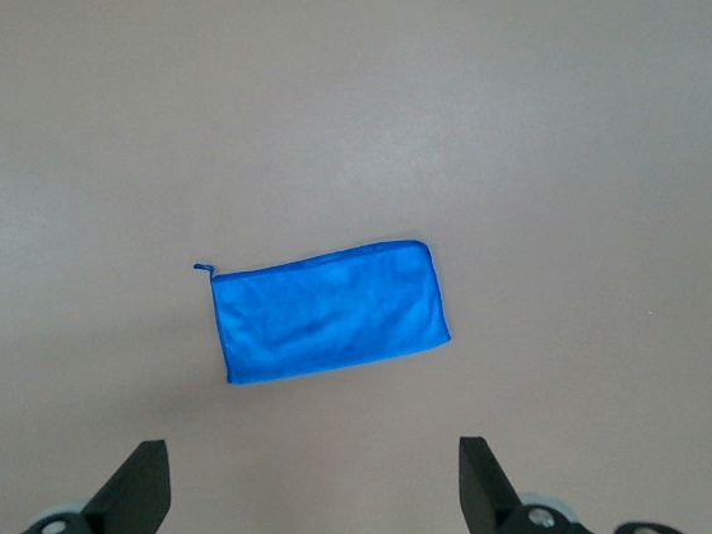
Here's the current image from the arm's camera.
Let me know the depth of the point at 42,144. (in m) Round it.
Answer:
0.61 m.
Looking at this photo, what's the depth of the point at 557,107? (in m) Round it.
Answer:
0.62 m.
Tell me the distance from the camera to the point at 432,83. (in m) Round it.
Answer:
0.62 m.
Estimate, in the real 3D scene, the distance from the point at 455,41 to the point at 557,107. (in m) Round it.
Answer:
0.15 m.
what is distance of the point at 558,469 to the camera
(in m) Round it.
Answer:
0.67 m.
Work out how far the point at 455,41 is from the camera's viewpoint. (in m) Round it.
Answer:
0.61 m.
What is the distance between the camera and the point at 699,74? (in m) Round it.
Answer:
0.62 m.
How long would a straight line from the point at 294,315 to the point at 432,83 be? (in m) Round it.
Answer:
0.34 m.
